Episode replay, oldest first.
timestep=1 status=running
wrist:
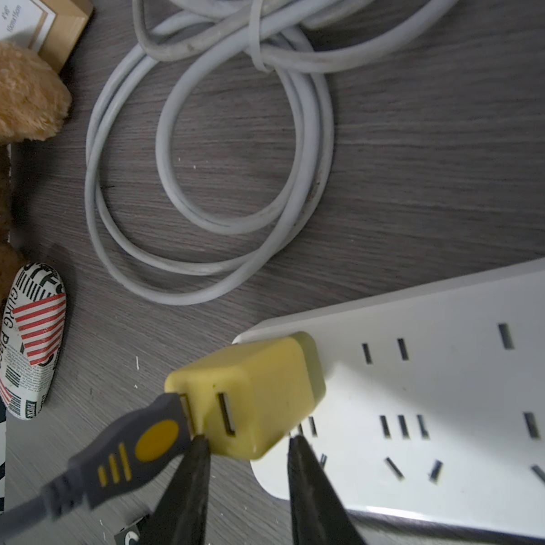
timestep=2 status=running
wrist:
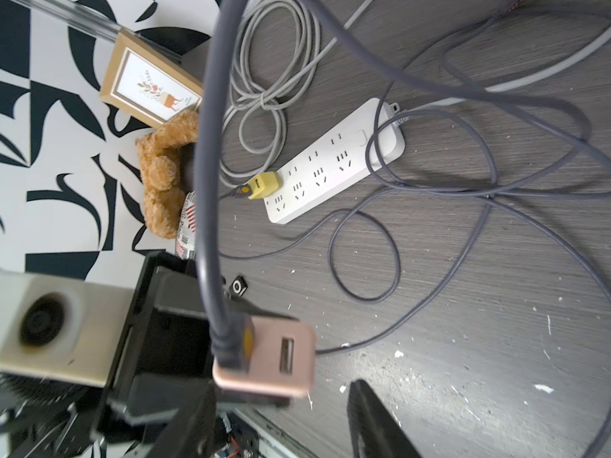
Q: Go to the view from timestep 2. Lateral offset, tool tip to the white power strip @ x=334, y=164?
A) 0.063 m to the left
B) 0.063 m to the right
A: B
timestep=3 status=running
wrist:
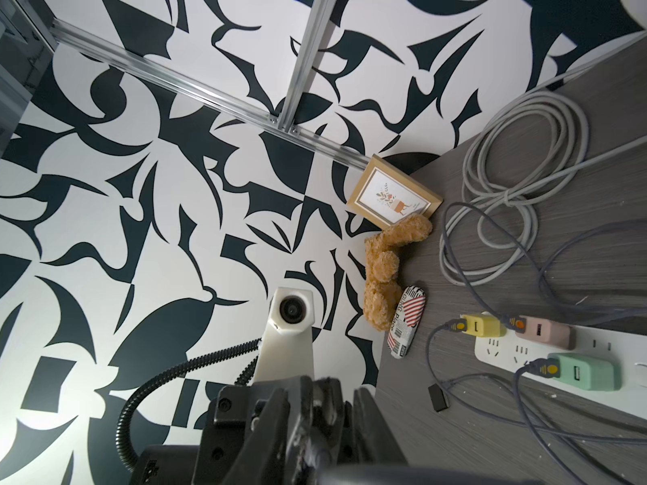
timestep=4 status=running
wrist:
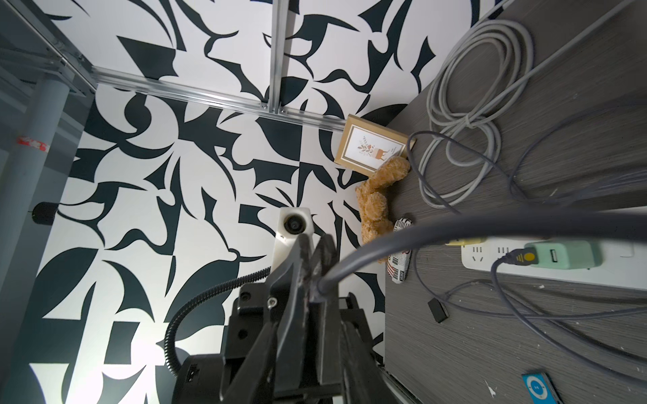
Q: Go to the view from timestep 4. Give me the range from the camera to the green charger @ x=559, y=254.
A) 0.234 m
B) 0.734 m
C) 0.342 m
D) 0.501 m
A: A
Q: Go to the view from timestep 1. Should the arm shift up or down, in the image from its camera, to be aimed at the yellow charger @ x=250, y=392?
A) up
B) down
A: A
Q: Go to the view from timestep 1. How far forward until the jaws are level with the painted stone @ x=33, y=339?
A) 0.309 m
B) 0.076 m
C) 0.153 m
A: C
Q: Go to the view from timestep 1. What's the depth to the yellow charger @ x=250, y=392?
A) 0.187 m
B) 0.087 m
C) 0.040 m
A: B
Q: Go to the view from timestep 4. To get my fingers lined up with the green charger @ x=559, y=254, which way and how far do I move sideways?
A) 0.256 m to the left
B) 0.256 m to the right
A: B
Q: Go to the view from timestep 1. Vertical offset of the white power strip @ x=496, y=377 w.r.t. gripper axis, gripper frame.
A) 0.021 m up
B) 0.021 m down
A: A
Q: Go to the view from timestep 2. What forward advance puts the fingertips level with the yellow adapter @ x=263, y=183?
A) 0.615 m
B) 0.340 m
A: B
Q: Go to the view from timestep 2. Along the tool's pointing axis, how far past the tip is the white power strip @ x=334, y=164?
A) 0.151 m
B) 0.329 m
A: B
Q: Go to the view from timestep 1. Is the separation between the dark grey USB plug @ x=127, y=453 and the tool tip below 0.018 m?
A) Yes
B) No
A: B
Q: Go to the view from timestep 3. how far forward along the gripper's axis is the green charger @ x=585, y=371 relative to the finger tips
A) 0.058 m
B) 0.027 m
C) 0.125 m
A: C
